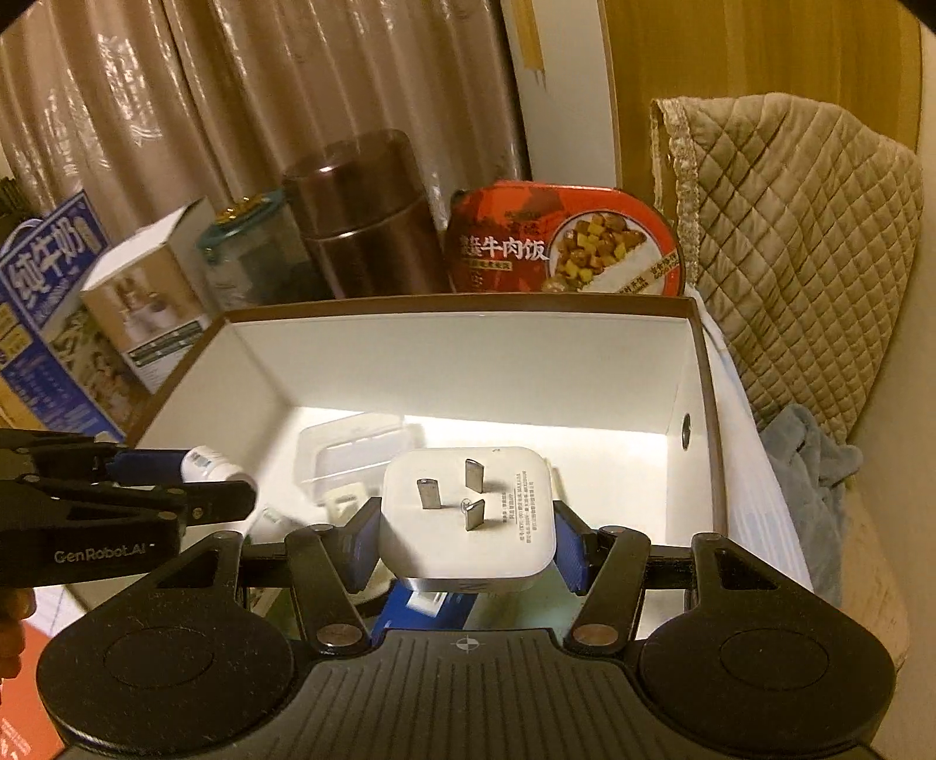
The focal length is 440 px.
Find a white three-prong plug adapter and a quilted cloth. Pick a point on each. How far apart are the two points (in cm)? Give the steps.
White three-prong plug adapter: pixel (466, 518), depth ≈ 11.8 cm
Quilted cloth: pixel (801, 207), depth ≈ 31.5 cm
Difference in the image plane ≈ 41.4 cm
Depth difference = 31.5 - 11.8 = 19.7 cm
Distance = √(difference in the image plane² + depth difference²) = √(41.4² + 19.7²) = 45.8 cm
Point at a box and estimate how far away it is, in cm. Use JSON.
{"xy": [147, 294], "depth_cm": 33.3}
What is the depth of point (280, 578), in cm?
8.3
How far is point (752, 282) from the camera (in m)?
0.371
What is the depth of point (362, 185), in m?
0.282
